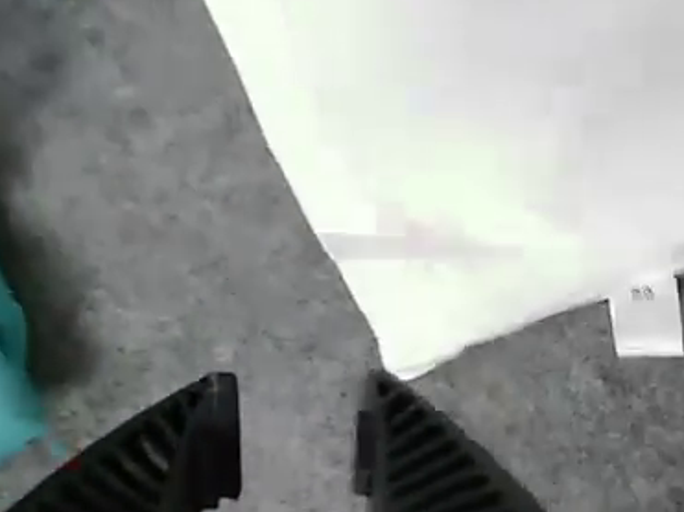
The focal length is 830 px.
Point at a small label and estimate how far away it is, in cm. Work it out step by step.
Location: (646, 314)
Opposite edges: (642, 283), (650, 356)
Apparent size = √((650 - 642)² + (356 - 283)²) = 73 px
True size ≈ 1.8 cm
Depth = focal length · true size / apparent size = 830 · 1.8 / 73 = 20.5 cm
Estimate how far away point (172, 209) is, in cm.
21.5
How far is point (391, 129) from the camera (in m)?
0.199
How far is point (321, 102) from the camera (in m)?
0.202
